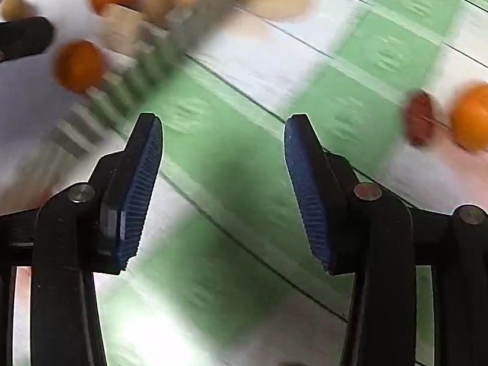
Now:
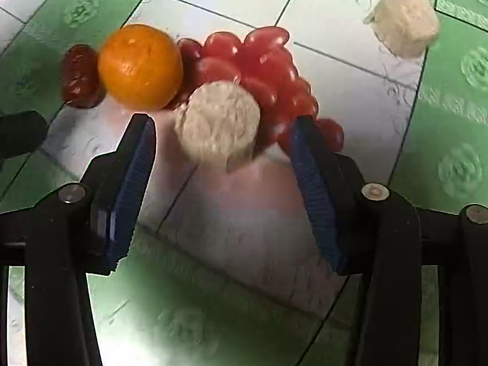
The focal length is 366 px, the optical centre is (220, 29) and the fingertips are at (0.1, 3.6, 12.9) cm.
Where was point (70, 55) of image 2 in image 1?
[412, 98]
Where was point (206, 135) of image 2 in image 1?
out of view
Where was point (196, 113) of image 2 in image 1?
out of view
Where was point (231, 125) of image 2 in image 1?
out of view
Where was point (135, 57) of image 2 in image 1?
out of view
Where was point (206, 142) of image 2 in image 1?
out of view
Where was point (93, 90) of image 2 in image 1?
[430, 132]
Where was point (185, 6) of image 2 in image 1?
[481, 66]
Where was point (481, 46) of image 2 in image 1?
out of view
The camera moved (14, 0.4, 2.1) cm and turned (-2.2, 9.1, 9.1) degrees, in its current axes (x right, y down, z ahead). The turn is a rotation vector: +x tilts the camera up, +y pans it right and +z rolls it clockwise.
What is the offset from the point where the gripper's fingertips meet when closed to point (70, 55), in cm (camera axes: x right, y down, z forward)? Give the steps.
Same point in image 1: (412, 98)
Lens distortion: too large to triangulate
Depth by eye ≈ 14.9 cm
Right of the camera ≈ -6.5 cm
Down from the camera ≈ 1.1 cm
Offset = (right, down, depth) - fingertips = (-6.5, 1.1, 14.9) - (0.1, 3.6, 12.9) = (-6.6, -2.5, 2.0) cm
Between the fingers? no
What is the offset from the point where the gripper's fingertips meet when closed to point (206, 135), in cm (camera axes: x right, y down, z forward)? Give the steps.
Same point in image 1: out of view, so can't triangulate
Depth by eye ≈ 11.6 cm
Right of the camera ≈ -0.5 cm
Down from the camera ≈ 3.5 cm
Offset = (right, down, depth) - fingertips = (-0.5, 3.5, 11.6) - (0.1, 3.6, 12.9) = (-0.6, -0.1, -1.3) cm
Between the fingers? yes
